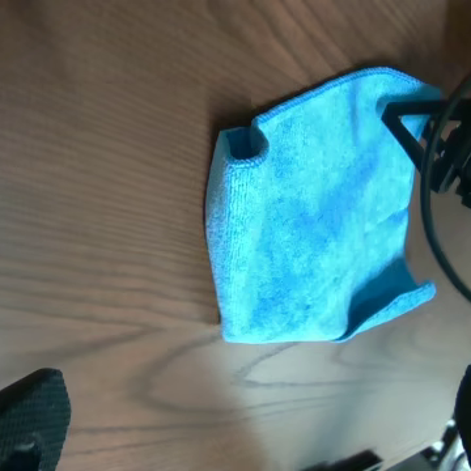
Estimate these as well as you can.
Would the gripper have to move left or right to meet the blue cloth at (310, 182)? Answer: Right, no doubt.
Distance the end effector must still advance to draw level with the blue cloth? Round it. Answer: Approximately 9 inches.
